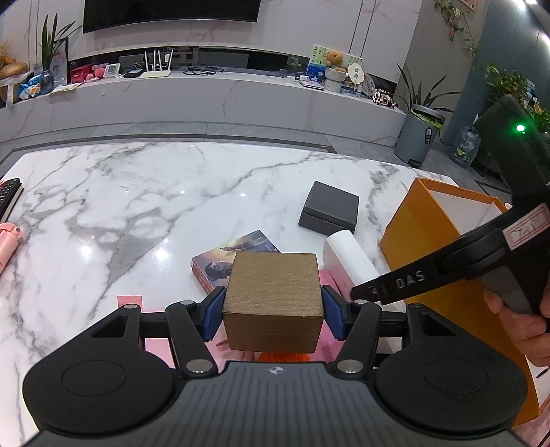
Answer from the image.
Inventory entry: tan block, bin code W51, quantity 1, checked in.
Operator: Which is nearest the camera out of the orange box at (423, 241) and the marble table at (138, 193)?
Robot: orange box
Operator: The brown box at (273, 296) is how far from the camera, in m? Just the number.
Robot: 0.127
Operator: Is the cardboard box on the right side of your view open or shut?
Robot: It is open.
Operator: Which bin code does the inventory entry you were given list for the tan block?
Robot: W51
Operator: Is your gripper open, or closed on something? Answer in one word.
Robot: Closed
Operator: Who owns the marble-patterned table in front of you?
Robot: I can't tell from the photo.
